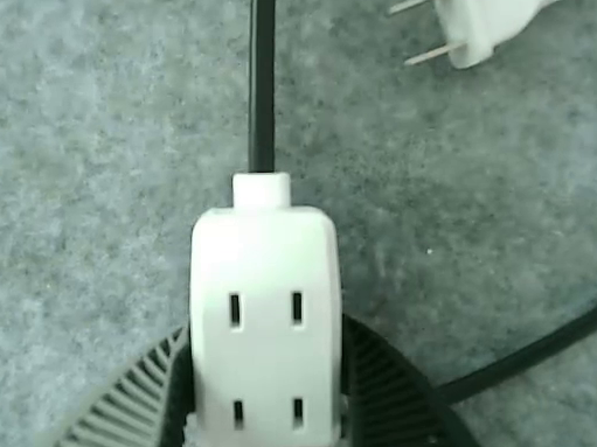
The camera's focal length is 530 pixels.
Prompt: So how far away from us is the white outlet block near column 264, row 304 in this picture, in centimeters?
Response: Roughly 9.2 cm.

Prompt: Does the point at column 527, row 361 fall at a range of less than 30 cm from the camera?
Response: Yes.

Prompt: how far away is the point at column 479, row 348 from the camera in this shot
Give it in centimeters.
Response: I'd say 14.5 cm.

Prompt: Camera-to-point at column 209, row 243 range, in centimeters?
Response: Looks like 9.4 cm.

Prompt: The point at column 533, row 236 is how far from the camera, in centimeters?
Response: I'd estimate 14.0 cm.

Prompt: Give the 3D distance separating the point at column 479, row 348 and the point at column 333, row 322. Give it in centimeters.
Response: I'd say 6.6 cm.

